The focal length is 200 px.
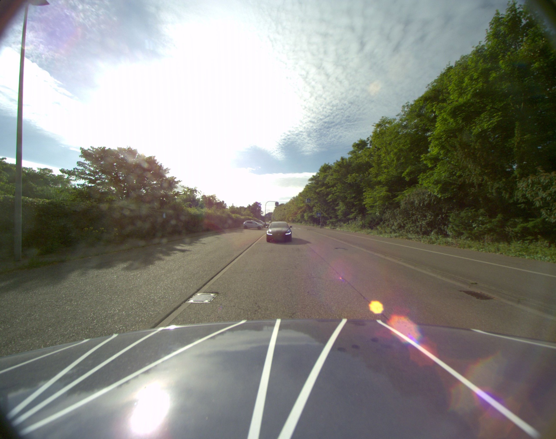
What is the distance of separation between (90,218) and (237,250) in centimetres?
699

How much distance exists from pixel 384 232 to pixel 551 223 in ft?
32.4

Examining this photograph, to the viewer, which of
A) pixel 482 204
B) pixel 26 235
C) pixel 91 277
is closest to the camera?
pixel 91 277

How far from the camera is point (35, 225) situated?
7.06 metres

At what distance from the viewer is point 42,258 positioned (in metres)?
7.08

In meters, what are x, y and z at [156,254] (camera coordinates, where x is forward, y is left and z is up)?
(9.15, 5.74, -1.54)

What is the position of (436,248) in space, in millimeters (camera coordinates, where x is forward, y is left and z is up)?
(11641, -9371, -1597)

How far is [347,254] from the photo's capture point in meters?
11.2

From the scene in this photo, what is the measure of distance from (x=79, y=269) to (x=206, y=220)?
16717 mm

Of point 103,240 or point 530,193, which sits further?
point 103,240

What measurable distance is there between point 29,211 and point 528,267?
18.1m

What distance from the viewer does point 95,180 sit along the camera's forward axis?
759 inches

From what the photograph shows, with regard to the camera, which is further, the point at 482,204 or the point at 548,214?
the point at 482,204

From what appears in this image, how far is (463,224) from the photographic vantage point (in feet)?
35.4

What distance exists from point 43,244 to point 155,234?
650cm

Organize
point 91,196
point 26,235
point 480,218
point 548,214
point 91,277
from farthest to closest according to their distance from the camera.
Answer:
1. point 91,196
2. point 480,218
3. point 548,214
4. point 26,235
5. point 91,277

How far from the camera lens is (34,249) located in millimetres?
7693

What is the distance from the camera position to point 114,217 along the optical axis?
10432mm

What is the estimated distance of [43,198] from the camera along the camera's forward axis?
80.1 ft

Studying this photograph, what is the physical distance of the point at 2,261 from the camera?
6254 millimetres

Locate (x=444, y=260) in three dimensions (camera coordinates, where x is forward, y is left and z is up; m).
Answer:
(8.59, -7.30, -1.72)

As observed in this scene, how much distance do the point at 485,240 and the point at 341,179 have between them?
21.3 meters

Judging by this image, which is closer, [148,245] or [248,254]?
[248,254]
